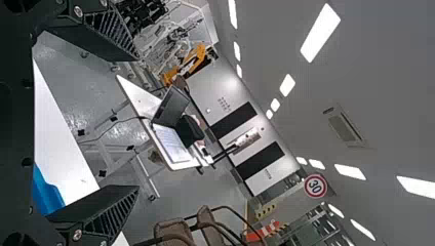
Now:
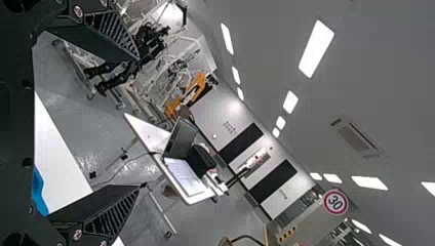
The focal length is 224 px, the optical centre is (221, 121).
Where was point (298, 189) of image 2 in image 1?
[283, 170]
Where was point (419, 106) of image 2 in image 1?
[409, 103]
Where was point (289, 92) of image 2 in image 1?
[287, 75]
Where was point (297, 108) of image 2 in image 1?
[293, 92]
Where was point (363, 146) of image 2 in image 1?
[350, 136]
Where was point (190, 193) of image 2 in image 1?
[175, 159]
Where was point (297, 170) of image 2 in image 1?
[284, 153]
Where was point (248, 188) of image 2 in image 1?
[235, 164]
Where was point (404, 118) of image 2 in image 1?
[393, 114]
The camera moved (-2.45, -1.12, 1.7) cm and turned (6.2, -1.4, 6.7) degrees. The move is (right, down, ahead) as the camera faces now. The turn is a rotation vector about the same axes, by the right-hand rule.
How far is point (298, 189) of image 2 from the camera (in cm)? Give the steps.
In image 1: (283, 170)
Lens distortion: small
Without the rotation = (283, 170) rotated by (-6.2, 1.4, -6.7) degrees = (298, 188)
Shift in y = 188 - 189 = -1 px, too small to triangulate
Depth by eye ≈ 891.1 cm
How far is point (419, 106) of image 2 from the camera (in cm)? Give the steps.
In image 1: (409, 103)
Lens distortion: small
Without the rotation = (409, 103) rotated by (-6.2, 1.4, -6.7) degrees = (415, 105)
Shift in x = 415 - 419 = -4 px, too small to triangulate
Depth by eye ≈ 231.3 cm
